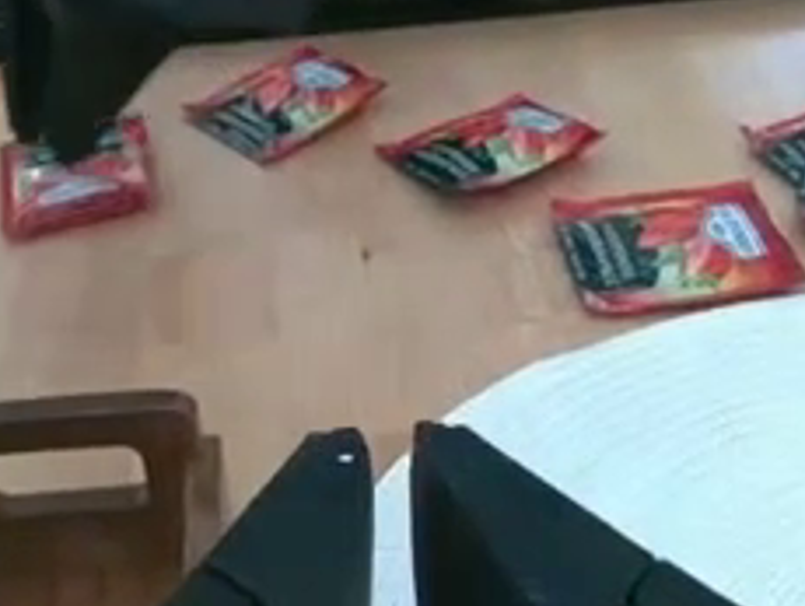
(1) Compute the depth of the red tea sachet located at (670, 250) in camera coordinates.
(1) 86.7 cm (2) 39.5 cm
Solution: 2
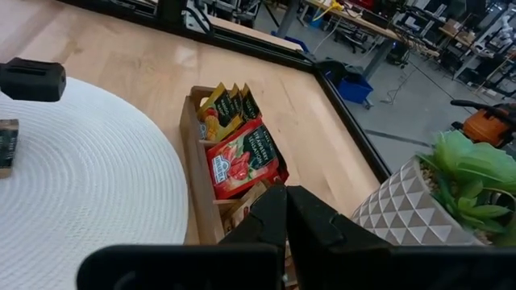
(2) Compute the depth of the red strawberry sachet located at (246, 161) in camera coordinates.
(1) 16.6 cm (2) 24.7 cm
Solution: 2
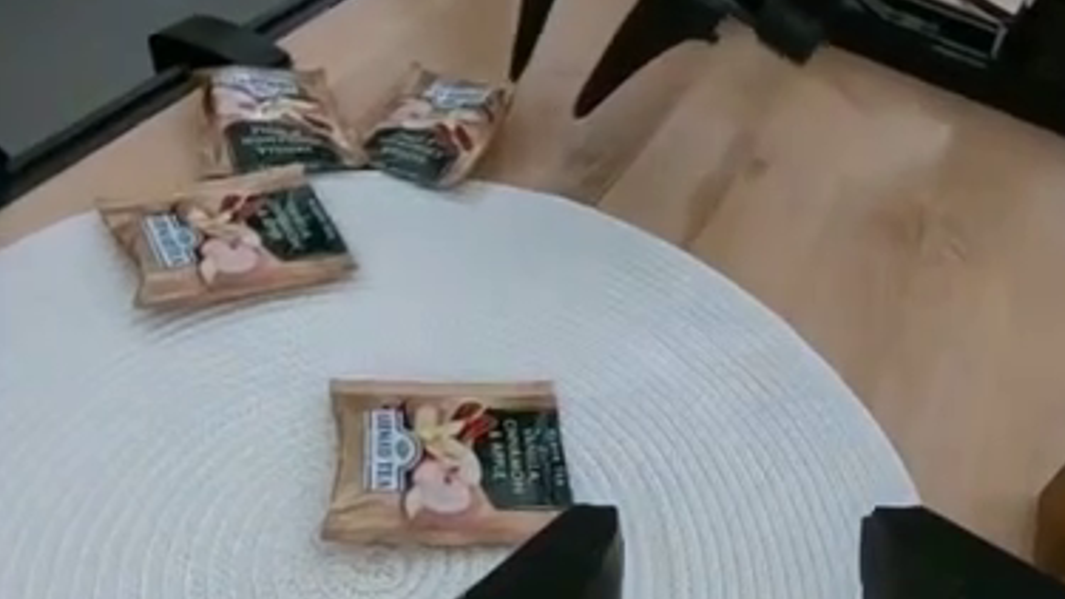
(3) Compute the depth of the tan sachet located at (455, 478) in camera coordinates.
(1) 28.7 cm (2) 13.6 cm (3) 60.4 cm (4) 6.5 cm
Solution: 1
